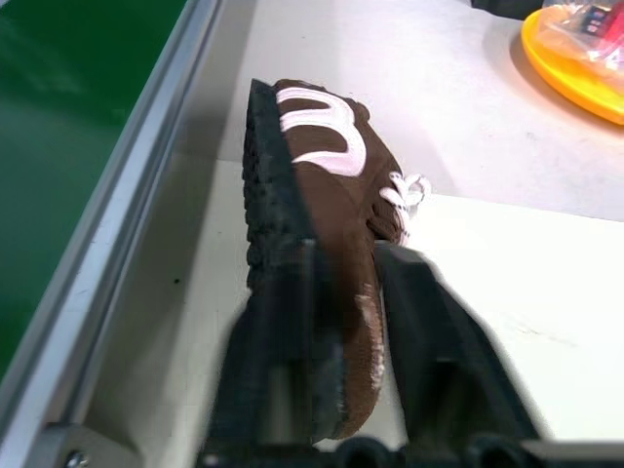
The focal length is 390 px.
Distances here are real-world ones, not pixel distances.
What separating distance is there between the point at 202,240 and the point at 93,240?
7.4cm

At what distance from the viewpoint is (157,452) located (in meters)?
0.13

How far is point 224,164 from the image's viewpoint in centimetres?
20.5

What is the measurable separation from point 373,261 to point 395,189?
0.148 feet

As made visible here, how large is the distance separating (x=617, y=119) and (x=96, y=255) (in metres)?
0.32

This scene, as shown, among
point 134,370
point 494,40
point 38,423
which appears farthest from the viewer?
point 494,40

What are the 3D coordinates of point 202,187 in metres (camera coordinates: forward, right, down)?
(0.194, -0.056, -0.024)

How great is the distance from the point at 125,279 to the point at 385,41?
0.28m

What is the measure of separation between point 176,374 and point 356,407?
0.08 meters

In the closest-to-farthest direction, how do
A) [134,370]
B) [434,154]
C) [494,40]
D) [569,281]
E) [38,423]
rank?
[38,423] → [134,370] → [569,281] → [434,154] → [494,40]

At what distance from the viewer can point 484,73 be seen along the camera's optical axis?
0.29 meters

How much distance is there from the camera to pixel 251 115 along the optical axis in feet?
0.47

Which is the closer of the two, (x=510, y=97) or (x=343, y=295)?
(x=343, y=295)

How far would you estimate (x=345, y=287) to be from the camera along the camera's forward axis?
0.10 m

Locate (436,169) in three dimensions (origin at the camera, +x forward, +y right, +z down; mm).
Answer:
(222, 72, -39)

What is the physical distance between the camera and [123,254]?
108 millimetres

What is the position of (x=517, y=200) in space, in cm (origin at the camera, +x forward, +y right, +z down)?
(21.5, 11.6, -2.0)

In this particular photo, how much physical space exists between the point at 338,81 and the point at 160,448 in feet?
0.77

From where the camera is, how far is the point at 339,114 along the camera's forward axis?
0.15 meters

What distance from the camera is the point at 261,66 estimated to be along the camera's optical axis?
0.861 ft

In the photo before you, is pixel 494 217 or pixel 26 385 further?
pixel 494 217

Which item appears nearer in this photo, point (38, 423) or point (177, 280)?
point (38, 423)

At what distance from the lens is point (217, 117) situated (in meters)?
0.23
